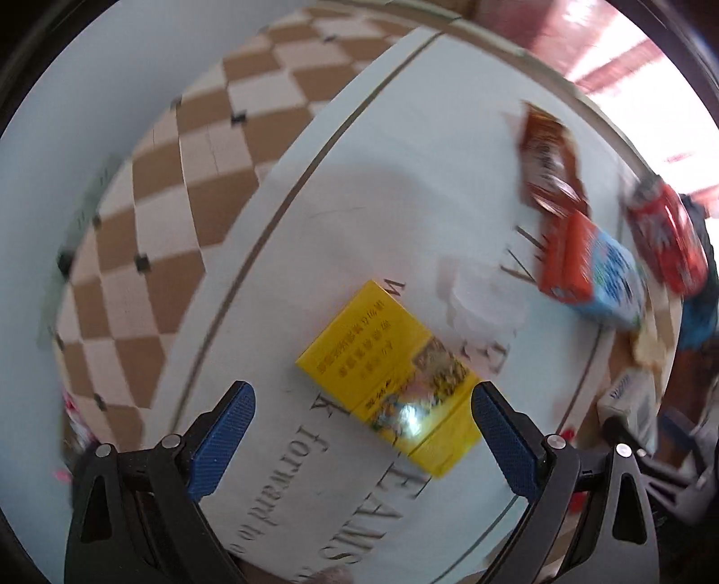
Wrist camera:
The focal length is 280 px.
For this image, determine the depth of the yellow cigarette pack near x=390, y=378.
About 149 millimetres
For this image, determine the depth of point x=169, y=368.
About 161 millimetres
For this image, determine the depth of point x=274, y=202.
About 178 millimetres
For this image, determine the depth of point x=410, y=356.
About 151 millimetres
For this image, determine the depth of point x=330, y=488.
About 154 millimetres
